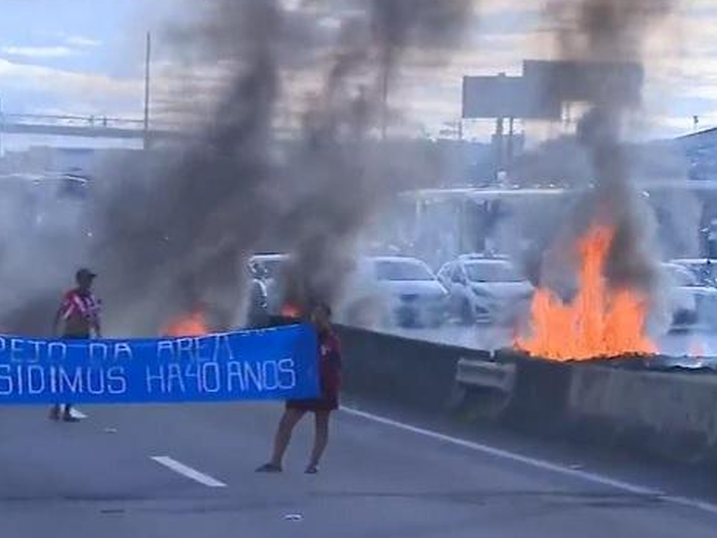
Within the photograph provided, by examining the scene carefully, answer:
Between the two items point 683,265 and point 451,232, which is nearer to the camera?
point 683,265

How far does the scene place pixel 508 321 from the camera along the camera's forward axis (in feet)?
121

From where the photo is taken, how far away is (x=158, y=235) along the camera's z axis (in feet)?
115

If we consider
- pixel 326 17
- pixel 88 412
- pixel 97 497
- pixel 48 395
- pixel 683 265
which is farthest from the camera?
pixel 683 265

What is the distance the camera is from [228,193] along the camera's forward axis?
34.6 m

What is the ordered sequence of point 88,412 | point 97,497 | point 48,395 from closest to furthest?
1. point 97,497
2. point 48,395
3. point 88,412

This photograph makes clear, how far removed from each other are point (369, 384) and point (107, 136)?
41.9 feet

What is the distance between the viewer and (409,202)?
3800 centimetres

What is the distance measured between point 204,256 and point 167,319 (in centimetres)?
163

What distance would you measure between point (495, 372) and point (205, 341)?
381 centimetres

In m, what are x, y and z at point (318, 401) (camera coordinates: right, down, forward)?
(-0.35, 1.16, 17.62)

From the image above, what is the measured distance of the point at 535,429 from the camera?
20825 millimetres

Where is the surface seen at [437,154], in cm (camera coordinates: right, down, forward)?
(140, -204, 3607)

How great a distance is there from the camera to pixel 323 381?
17.7m

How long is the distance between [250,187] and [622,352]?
12309mm

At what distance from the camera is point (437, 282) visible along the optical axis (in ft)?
136

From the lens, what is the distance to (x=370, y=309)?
125ft

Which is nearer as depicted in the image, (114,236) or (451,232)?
(114,236)

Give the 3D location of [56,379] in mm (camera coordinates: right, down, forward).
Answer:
(-2865, 1053, 19069)

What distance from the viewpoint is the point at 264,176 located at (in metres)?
34.6

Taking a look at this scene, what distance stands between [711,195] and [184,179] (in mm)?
34522

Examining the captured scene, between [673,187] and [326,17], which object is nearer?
[326,17]

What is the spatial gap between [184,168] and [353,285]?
4236 millimetres
